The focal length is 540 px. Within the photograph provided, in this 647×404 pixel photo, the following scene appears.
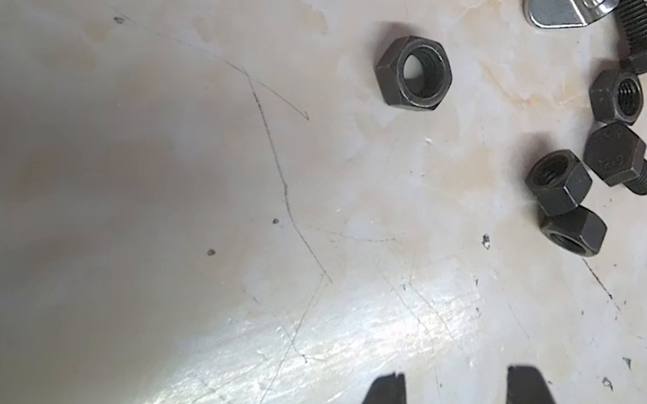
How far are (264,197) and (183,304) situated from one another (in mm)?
31

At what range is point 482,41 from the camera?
17.8cm

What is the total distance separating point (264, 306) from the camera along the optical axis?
0.160 meters

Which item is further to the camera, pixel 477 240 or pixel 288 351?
pixel 477 240

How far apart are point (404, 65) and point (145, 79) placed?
0.068 m

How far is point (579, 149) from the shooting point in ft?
0.660

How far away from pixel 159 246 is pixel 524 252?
0.399 ft

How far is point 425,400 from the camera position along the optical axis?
0.603 feet

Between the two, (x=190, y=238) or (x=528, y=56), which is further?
(x=528, y=56)

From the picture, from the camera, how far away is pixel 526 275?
0.643 ft

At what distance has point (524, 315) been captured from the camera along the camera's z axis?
0.197 m

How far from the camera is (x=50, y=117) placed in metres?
0.137

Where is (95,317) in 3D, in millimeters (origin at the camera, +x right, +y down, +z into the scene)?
(-50, 23, 146)

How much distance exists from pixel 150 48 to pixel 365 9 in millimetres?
60

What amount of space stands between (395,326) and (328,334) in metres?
0.022

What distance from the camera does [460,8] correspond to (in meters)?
0.173

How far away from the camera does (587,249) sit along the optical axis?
7.20 inches

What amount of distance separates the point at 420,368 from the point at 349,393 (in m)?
0.025

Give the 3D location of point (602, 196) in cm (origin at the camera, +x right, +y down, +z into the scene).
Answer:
(11.6, -0.1, 20.9)

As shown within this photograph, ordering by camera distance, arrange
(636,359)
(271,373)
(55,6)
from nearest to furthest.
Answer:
1. (55,6)
2. (271,373)
3. (636,359)

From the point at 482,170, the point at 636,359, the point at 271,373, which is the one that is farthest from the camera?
the point at 636,359

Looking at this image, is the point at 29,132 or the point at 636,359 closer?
the point at 29,132

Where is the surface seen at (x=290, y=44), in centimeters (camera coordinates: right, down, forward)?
(-0.8, -4.2, 15.4)
